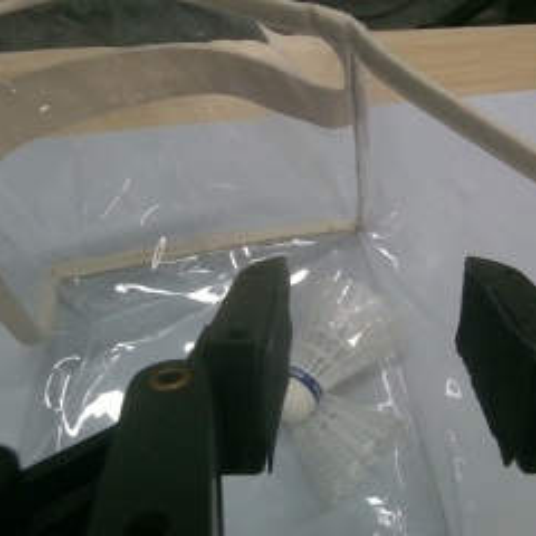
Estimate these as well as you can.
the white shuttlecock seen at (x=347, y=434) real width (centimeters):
5.2
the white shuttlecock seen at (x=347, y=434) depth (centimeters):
29.5
